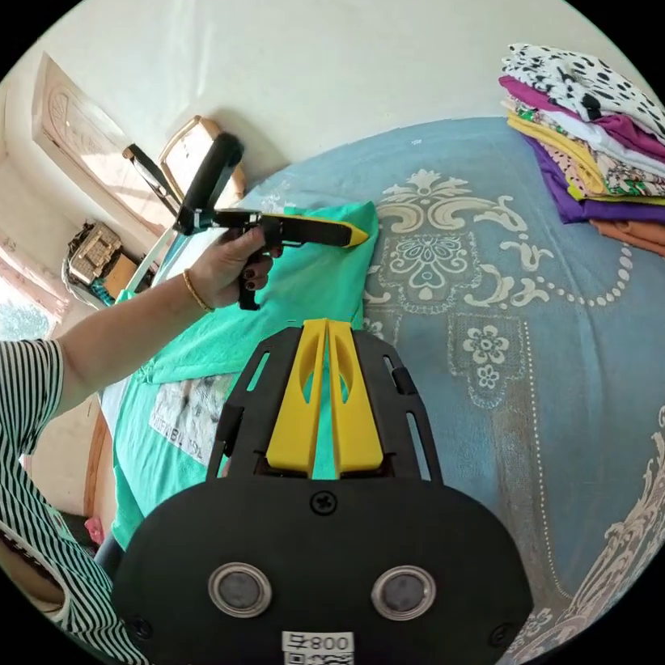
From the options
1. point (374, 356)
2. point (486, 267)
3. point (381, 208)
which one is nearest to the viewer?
point (374, 356)

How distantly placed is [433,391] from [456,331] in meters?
0.055

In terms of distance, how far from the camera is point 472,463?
12.5cm

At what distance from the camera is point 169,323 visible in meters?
0.228

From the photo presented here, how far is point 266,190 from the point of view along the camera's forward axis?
0.563 m

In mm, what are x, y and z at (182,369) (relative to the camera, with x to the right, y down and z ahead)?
(-254, 64, 330)

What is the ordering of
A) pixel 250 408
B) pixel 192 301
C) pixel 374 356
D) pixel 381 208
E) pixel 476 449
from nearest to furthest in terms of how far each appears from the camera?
pixel 250 408, pixel 374 356, pixel 476 449, pixel 192 301, pixel 381 208

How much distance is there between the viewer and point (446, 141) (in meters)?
0.308

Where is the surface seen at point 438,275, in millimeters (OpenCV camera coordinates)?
(105, -56, 208)

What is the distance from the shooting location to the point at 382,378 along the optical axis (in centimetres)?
8.6

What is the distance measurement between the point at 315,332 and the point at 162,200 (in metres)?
1.332

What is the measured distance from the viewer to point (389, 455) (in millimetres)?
62

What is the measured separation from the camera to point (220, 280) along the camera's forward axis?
0.229 m

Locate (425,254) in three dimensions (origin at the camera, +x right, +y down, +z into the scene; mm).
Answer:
(102, -84, 226)

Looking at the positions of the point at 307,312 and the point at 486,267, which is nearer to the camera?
the point at 486,267

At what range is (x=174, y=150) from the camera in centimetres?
53.9

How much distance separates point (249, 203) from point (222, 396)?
573 millimetres

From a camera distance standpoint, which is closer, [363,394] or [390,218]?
[363,394]

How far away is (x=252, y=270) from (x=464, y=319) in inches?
8.77

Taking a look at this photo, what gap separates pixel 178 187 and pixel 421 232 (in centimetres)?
99.3

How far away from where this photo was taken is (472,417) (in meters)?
0.140

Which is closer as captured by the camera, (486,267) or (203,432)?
(486,267)

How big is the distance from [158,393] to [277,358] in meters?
0.406
